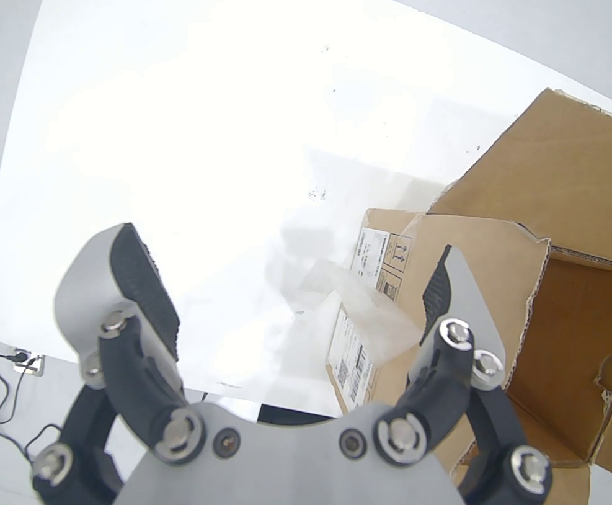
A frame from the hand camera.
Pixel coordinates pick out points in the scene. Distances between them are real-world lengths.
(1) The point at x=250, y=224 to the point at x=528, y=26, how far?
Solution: The Euclidean distance from the point at x=250, y=224 to the point at x=528, y=26 measures 1376 mm.
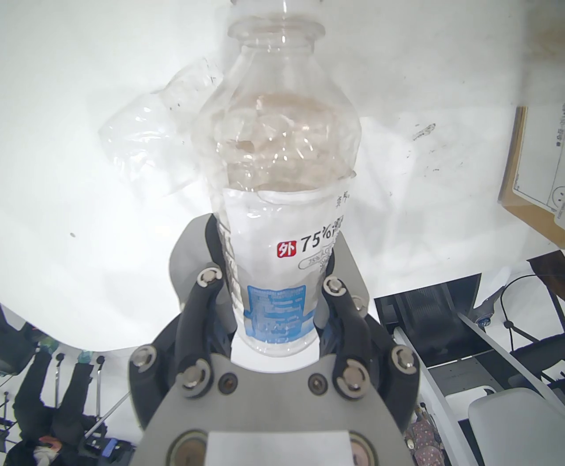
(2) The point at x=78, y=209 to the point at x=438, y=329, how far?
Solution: The Euclidean distance from the point at x=78, y=209 to the point at x=438, y=329 measures 930 mm.
